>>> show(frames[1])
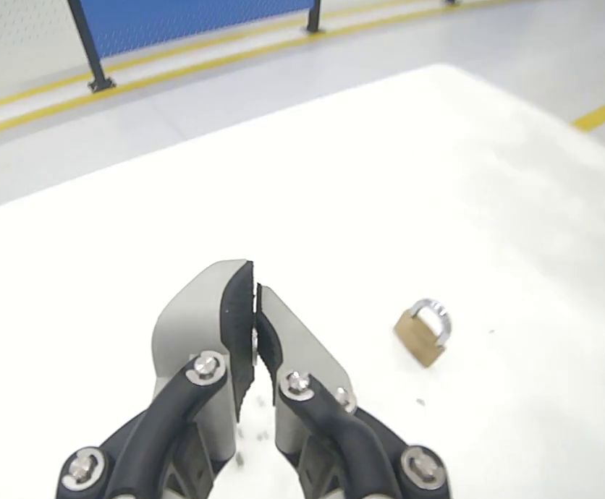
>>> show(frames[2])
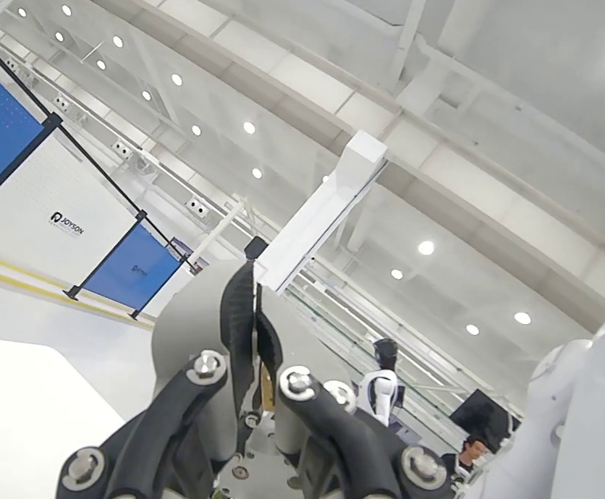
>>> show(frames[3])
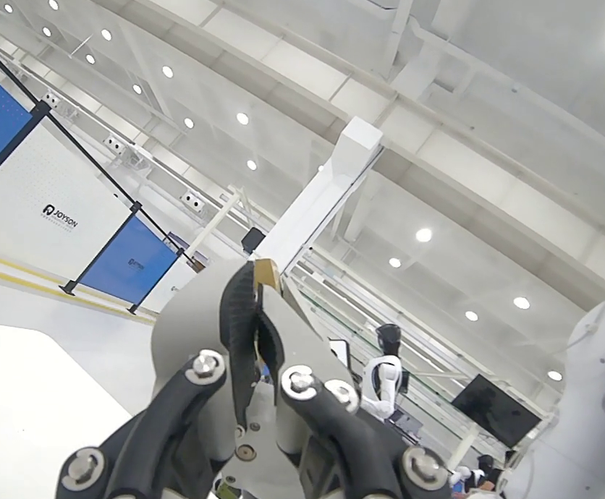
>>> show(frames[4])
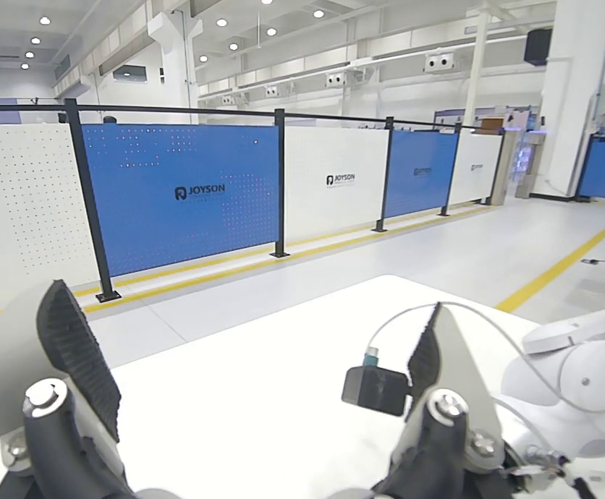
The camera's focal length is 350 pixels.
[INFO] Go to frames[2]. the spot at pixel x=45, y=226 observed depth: 101 inches
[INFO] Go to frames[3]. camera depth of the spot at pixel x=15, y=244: 96 inches
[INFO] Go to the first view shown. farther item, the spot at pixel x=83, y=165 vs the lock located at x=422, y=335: The spot at pixel x=83, y=165
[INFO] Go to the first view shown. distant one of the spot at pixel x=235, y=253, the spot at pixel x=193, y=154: The spot at pixel x=193, y=154
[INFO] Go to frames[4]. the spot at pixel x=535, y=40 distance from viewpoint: 251 inches
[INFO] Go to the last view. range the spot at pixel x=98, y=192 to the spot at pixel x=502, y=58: 305 inches
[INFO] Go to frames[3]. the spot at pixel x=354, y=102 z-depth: 275 inches
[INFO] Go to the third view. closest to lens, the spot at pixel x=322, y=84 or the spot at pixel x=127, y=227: The spot at pixel x=127, y=227
